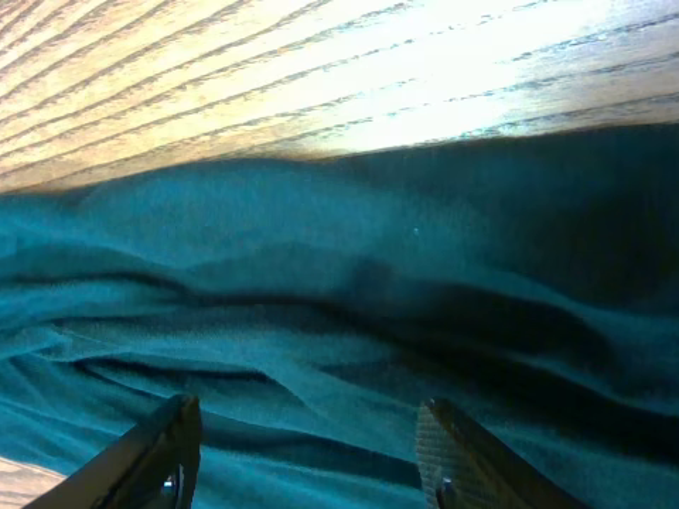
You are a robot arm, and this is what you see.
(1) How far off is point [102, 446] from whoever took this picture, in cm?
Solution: Depth: 23.2 cm.
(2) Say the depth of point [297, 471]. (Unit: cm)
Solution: 17.9 cm from the camera.
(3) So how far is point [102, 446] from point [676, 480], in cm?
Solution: It comes to 24.1 cm.
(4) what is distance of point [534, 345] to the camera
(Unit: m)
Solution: Around 0.134 m.
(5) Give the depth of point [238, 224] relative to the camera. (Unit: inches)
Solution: Roughly 6.1 in from the viewpoint.
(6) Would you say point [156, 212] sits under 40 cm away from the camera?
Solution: yes
